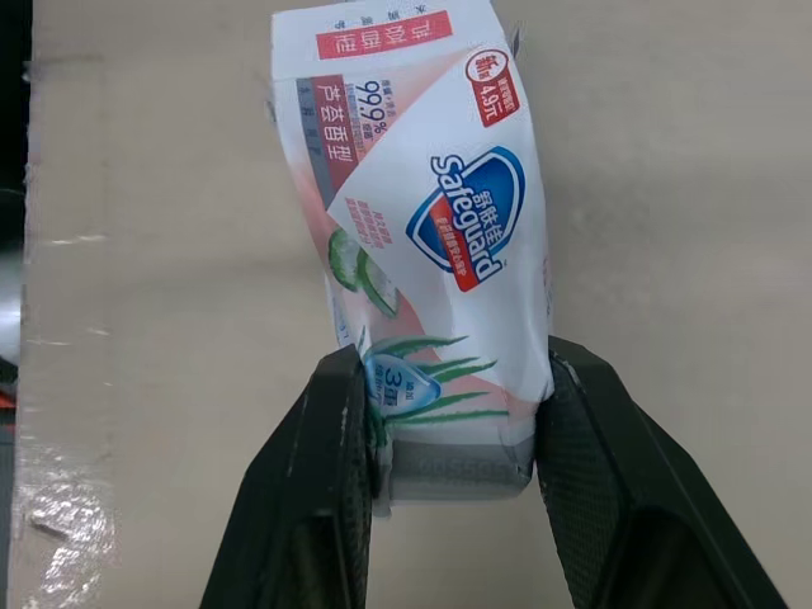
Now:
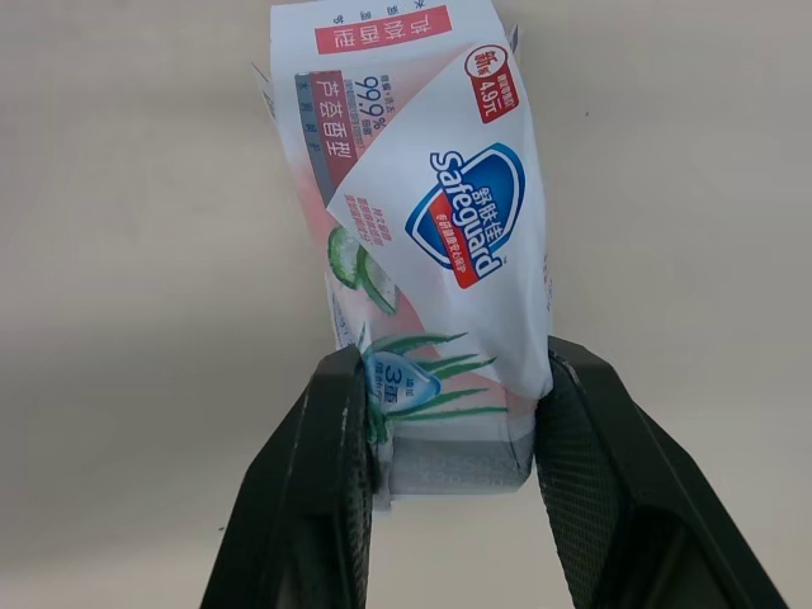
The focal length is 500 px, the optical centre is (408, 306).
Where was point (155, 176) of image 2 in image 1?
hidden
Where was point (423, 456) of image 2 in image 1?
moved
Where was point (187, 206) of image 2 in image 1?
hidden
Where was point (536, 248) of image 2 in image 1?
moved
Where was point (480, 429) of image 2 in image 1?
moved
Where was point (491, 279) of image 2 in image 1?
moved
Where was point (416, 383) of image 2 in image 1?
moved
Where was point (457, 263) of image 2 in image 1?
moved
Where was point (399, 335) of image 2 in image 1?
moved
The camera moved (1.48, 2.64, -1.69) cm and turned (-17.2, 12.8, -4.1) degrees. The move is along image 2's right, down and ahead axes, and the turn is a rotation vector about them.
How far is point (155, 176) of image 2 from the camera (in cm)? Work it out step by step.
Same point in image 1: hidden, so can't triangulate
Estimated depth ≈ 14.4 cm
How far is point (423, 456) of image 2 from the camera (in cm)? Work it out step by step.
Same point in image 1: it moved, so can't triangulate
Estimated depth ≈ 8.1 cm
